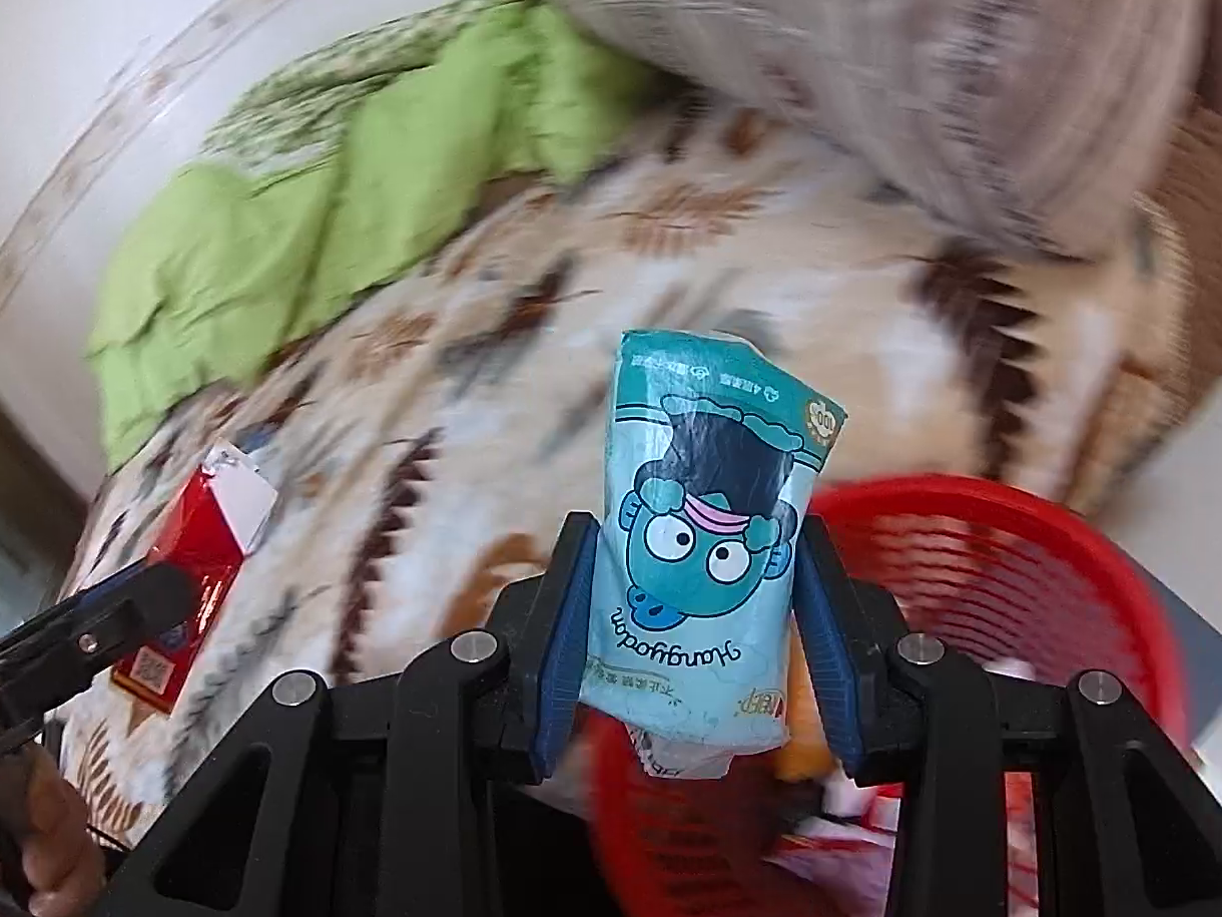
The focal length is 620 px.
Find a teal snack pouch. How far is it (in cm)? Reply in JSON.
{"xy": [720, 442], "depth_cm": 11.1}
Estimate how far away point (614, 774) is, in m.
0.188
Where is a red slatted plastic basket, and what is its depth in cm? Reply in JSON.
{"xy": [982, 563], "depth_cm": 23.0}
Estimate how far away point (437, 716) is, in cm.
6.5
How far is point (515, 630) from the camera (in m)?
0.086
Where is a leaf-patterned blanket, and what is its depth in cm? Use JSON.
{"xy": [437, 433], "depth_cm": 41.8}
